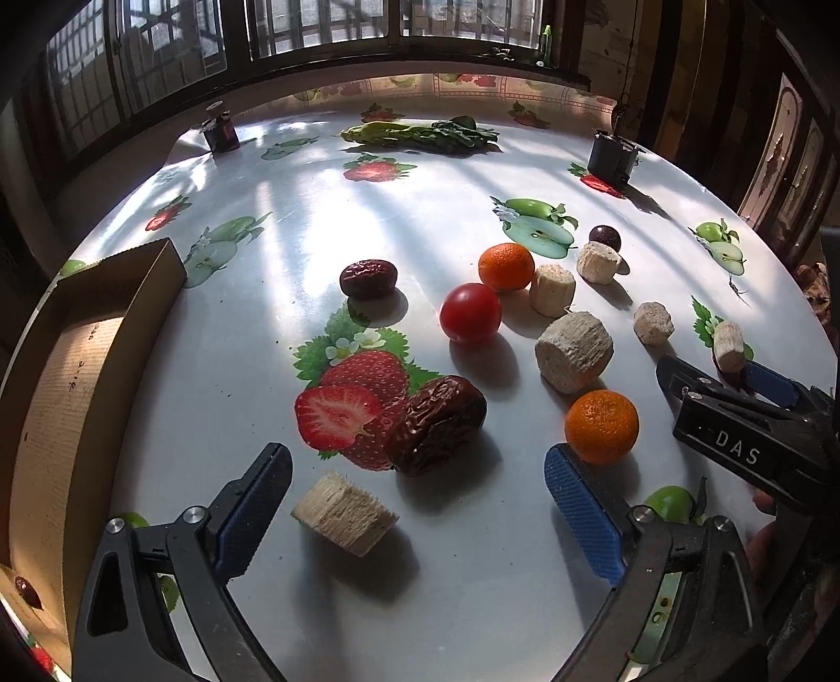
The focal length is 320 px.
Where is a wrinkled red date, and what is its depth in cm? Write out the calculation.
Location: (366, 280)
Edges: (339, 283), (397, 276)
Size in the image = sqrt((397 - 339)**2 + (283 - 276)**2) = 58 px
True size ~ 3.1 cm
Distance = focal length * true size / size in the image = 320 * 3.1 / 58 = 17.1 cm
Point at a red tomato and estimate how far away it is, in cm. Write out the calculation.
Location: (471, 311)
Edges: (439, 313), (501, 313)
Size in the image = 501 - 439 = 62 px
True size ~ 2.9 cm
Distance = focal length * true size / size in the image = 320 * 2.9 / 62 = 15.0 cm
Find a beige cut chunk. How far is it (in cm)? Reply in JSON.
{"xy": [336, 508], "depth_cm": 9.0}
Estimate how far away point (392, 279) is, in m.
0.17
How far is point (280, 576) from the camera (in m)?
0.10
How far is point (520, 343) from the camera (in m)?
0.16
